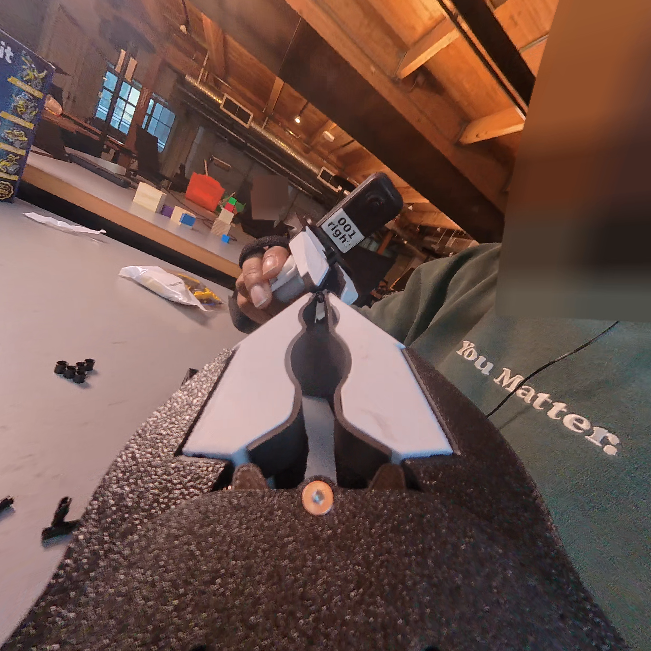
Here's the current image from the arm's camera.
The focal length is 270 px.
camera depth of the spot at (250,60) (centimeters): 484.9
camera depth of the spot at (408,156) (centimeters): 389.0
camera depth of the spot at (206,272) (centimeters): 65.0
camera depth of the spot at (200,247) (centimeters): 60.3
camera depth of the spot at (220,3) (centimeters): 295.9
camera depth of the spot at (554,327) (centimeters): 22.5
